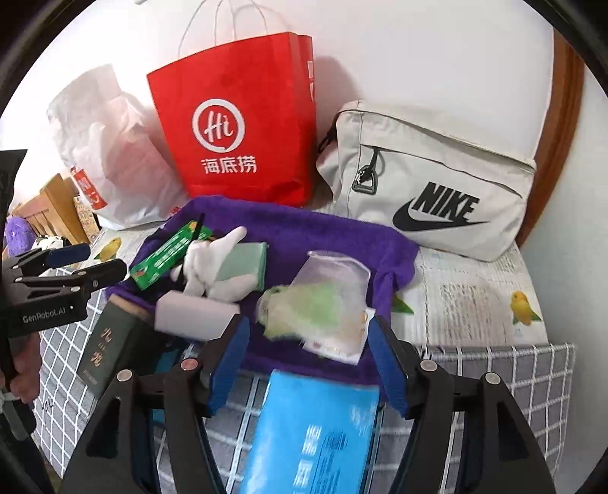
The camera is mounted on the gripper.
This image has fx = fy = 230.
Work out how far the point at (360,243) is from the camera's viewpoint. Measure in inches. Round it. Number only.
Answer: 12
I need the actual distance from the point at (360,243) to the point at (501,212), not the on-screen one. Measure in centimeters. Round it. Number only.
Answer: 22
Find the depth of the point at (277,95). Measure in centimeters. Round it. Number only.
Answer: 23
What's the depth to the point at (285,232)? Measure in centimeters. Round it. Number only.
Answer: 33
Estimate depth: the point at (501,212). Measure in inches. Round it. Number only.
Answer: 10
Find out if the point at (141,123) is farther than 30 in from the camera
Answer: no
